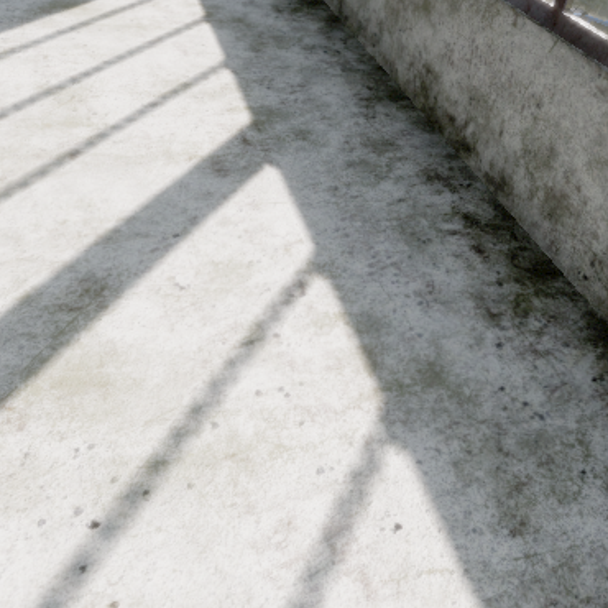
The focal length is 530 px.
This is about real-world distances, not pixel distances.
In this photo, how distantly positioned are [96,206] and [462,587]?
1883 millimetres

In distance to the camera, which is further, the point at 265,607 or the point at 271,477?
the point at 271,477

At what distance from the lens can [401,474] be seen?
5.28ft

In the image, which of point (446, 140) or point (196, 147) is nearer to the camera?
point (196, 147)

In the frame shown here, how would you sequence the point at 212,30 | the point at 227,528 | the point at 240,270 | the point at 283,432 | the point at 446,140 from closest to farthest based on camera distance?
1. the point at 227,528
2. the point at 283,432
3. the point at 240,270
4. the point at 446,140
5. the point at 212,30

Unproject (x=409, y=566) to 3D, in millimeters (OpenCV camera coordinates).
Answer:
(281, 661, 1465)

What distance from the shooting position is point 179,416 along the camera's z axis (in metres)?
1.69

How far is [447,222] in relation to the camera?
233cm

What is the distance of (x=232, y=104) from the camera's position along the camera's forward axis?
9.33ft

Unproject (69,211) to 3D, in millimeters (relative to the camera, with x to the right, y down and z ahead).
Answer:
(-959, -397, 2215)

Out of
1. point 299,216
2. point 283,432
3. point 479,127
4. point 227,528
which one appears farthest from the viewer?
point 479,127

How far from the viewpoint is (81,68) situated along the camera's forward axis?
2.97 meters

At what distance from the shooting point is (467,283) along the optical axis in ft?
6.88

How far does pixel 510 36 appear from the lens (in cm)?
209

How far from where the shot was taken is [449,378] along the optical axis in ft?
5.96

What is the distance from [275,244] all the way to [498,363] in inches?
38.4

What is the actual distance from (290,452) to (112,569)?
0.51 meters

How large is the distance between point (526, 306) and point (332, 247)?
809 millimetres

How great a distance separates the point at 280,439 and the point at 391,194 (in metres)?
1.29

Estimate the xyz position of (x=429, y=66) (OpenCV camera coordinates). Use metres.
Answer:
(0.71, -1.34, 2.75)

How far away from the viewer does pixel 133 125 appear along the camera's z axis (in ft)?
8.66

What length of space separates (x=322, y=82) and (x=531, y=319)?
1.95m

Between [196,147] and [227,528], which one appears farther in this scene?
[196,147]
